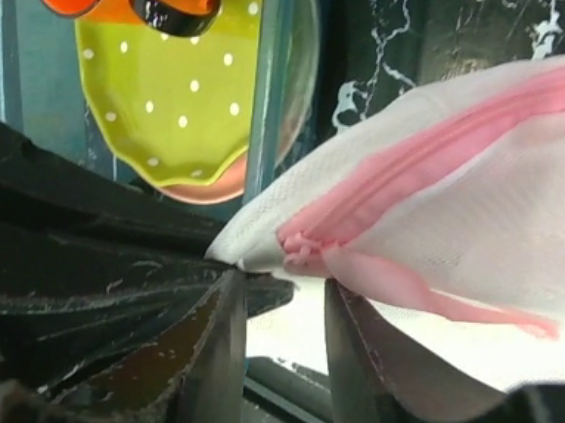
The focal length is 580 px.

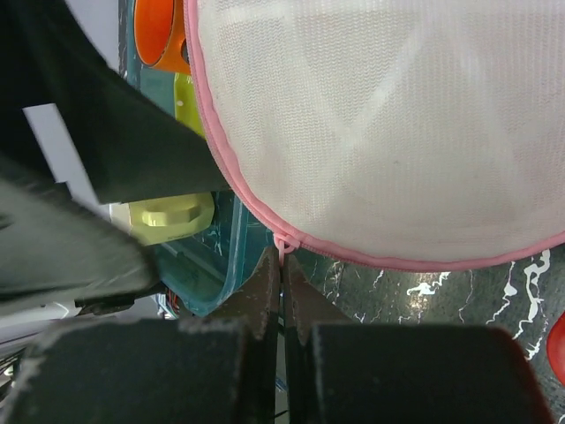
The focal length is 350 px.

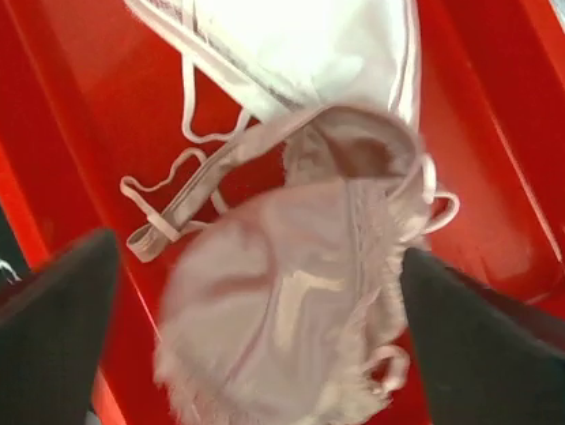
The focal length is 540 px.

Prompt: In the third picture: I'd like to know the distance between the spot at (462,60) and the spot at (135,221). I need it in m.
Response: My estimate is 0.230 m.

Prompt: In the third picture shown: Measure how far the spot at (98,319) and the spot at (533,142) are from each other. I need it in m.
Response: 0.262 m or so.

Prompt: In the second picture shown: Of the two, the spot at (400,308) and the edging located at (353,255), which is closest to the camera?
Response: The edging located at (353,255) sits closer.

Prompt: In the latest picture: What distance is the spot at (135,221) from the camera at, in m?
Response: Maybe 0.344 m.

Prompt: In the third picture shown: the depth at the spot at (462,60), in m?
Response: 0.330 m.

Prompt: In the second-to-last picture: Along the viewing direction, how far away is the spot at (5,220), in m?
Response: It's about 0.084 m away.

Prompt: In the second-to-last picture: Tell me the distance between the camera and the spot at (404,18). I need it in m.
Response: 0.094 m from the camera.

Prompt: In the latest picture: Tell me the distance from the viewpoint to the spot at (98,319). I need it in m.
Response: It's 0.132 m away.

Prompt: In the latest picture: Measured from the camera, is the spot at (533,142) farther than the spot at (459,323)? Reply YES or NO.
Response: YES

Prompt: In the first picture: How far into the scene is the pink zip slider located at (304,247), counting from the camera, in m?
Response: Roughly 0.149 m from the viewpoint.

